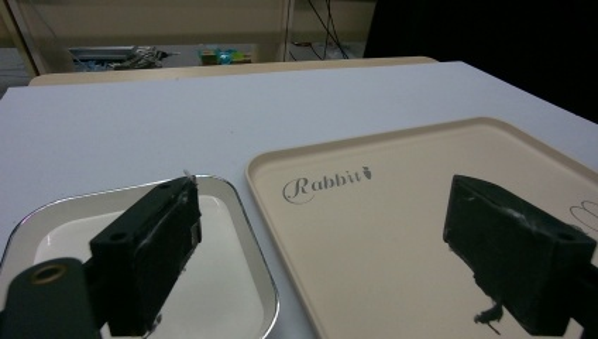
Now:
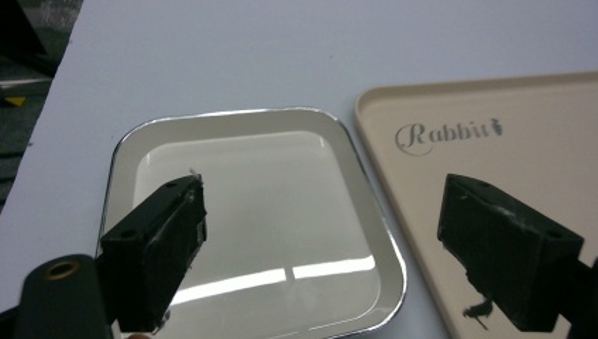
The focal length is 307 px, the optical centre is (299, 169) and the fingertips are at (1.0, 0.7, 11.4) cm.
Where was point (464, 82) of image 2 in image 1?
[338, 141]
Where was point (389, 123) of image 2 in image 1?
[278, 180]
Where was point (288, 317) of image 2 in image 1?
out of view
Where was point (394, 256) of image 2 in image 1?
[273, 298]
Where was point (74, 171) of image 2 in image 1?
out of view
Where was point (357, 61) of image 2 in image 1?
[251, 133]
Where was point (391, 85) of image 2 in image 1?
[278, 149]
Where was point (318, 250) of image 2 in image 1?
[209, 297]
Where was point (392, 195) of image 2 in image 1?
[276, 239]
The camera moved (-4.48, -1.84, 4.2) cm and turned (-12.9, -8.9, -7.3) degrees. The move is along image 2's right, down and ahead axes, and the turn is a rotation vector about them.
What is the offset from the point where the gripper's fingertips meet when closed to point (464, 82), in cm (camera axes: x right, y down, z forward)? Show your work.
Match in image 1: (338, 141)
Lens distortion: small
Without the rotation = (338, 141) rotated by (12.9, 8.9, 7.3) degrees = (399, 75)
Shift in x = 399 − 464 = -65 px
Pixels from centre = 399 − 299 = 100 px
Depth = (focal length × move right − pixels from centre × move ahead) / shift = (307 × (-4.48) − 100 × 4.2) / (-65) = (-1375.36 − 420) / (-65) = -1795.36 / (-65) = 27.6 cm
Right of the camera ≈ 15.0 cm
Down from the camera ≈ -7.9 cm
From the fingertips = (right, down, depth) − fingertips = (15.0, -7.9, 27.6) − (1.0, 0.7, 11.4) = (14.0, -8.6, 16.2) cm
Is that point where the fingertips would close? no
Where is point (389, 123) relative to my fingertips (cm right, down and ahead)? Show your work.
Match in image 1: (278, 180)
Lens distortion: small
Without the rotation = (278, 180) rotated by (12.9, 8.9, 7.3) degrees = (329, 110)
Shift in x = 329 − 389 = -60 px
Pixels from centre = 329 − 299 = 30 px
Depth = (focal length × move right − pixels from centre × move ahead) / shift = (307 × (-4.48) − 30 × 4.2) / (-60) = (-1375.36 − 126) / (-60) = -1501.36 / (-60) = 25.0 cm
Right of the camera = (x − centre x) × depth / focal length = (389 − 299) × 25.0 / 307 = 7.3 cm
Down from the camera = (y − centre y) × depth / focal length = (123 − 169) × 25.0 / 307 = -3.7 cm
From the fingertips = (right, down, depth) − fingertips = (7.3, -3.7, 25.0) − (1.0, 0.7, 11.4) = (6.3, -4.4, 13.6) cm
Is that point where the fingertips would close? no
